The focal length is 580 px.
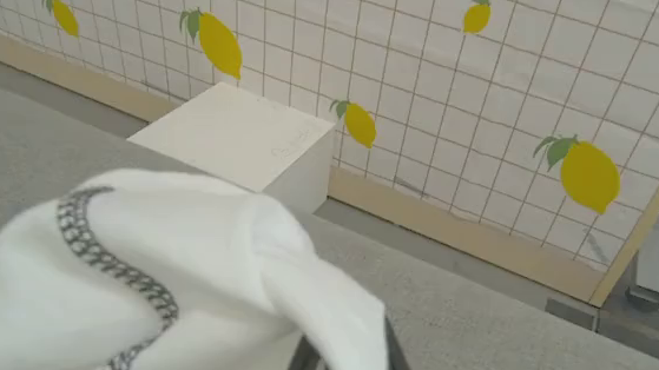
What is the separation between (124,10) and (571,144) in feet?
2.438

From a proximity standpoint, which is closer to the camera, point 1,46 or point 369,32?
point 369,32

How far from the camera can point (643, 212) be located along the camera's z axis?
2.495 ft

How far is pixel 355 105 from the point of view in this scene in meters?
0.893

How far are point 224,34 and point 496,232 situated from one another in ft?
1.707

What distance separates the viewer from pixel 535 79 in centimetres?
75.1

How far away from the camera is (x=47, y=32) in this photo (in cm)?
113.6

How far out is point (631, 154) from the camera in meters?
0.737

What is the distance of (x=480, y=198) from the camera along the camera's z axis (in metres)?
0.867

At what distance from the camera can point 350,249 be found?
37.6 centimetres

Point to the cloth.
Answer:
(164, 318)

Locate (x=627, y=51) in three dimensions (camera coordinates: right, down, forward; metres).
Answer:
(0.340, -0.151, 0.688)

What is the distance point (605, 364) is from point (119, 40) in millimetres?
976

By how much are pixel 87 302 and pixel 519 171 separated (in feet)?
2.536

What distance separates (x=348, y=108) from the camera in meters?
0.904

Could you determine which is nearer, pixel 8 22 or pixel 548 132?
pixel 548 132

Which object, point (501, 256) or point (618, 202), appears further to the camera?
point (501, 256)

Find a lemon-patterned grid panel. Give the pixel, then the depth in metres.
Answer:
(399, 1), 0.788 metres

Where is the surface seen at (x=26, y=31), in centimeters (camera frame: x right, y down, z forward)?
(-58.7, -29.6, 116.2)
